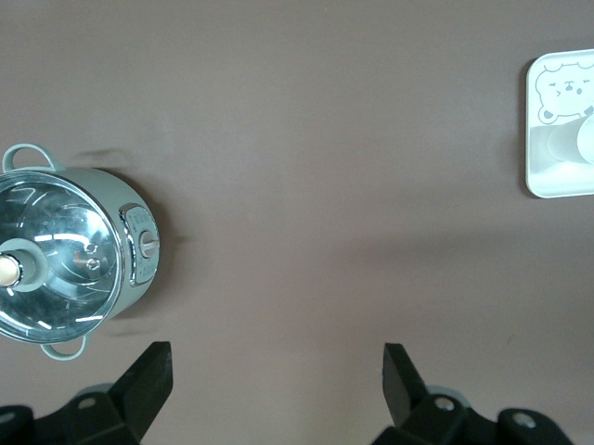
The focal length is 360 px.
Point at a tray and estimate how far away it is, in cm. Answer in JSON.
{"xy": [557, 182], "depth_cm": 57.5}
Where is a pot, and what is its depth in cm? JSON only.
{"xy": [66, 250], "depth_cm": 55.6}
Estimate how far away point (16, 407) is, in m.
0.100
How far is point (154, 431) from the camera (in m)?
0.664
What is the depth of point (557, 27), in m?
0.547
